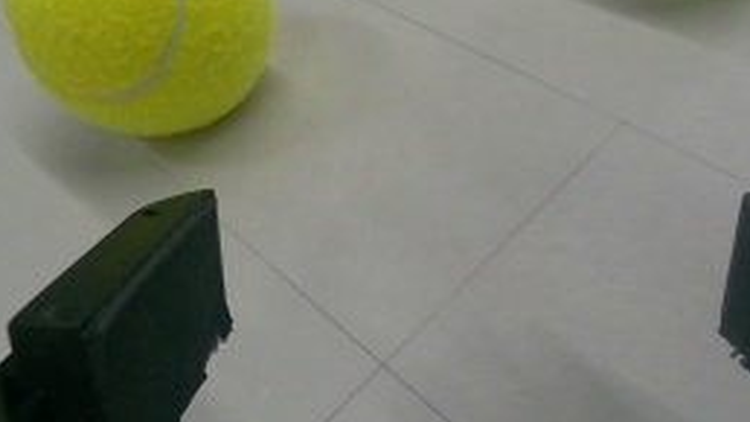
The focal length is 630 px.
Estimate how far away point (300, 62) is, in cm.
20.5
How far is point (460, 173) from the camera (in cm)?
16.8
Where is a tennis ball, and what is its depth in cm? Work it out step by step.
Pixel: (140, 10)
Edge pixels: (4, 5), (271, 5)
Size in pixels = 271 - 4 = 267 px
Real size ≈ 6.2 cm
Distance = focal length · real size / size in pixels = 630 · 6.2 / 267 = 14.6 cm
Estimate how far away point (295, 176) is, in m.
0.173
